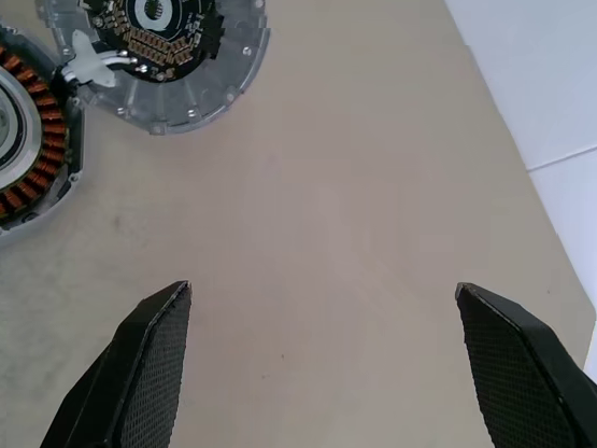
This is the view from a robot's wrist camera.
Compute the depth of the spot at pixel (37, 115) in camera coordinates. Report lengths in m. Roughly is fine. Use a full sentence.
Relative to the camera, the spot at pixel (37, 115) sits at a depth of 0.15 m.
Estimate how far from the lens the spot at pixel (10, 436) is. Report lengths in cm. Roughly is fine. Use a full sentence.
The range from the camera to the spot at pixel (10, 436) is 14 cm.
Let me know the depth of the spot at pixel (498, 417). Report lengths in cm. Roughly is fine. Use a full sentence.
The depth of the spot at pixel (498, 417) is 9 cm.
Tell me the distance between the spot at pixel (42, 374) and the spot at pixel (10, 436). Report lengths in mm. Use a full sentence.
distance from the spot at pixel (42, 374) to the spot at pixel (10, 436) is roughly 22 mm
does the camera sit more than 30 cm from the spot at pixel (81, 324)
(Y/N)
N
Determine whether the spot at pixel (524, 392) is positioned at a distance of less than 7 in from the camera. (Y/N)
Y
